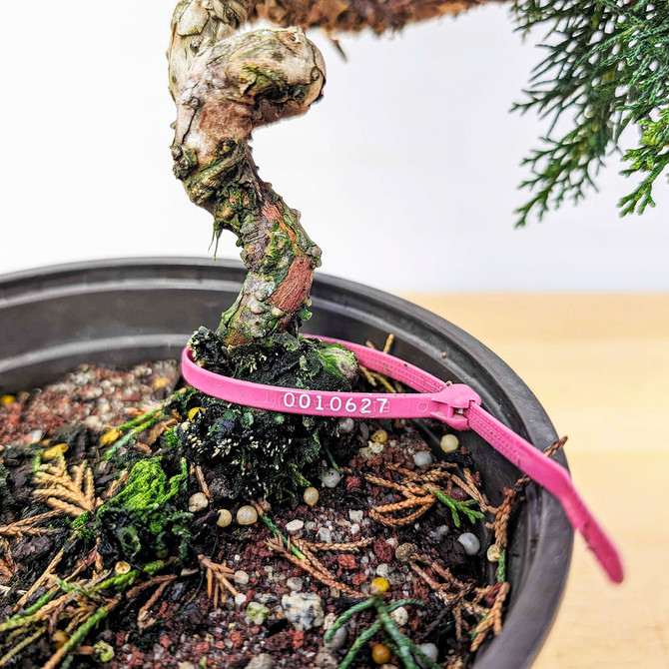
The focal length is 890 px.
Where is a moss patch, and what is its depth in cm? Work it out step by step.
Location: (146, 514)
Edge pixels: (112, 559), (185, 461)
Apparent span = sqrt((185 - 112)^2 + (559 - 461)^2) = 122 px
Physical span: about 2.4 cm
Depth = focal length * physical span / apparent span = 890 * 2.4 / 122 = 17.5 cm
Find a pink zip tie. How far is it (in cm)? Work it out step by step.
Location: (418, 405)
Edge pixels: (185, 348), (619, 555)
Apparent span = sqrt((619 - 185)^2 + (555 - 348)^2) = 481 px
Physical span: about 9.6 cm
Depth = focal length * physical span / apparent span = 890 * 9.6 / 481 = 17.8 cm
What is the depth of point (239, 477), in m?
0.182
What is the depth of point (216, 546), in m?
0.177
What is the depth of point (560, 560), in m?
0.146
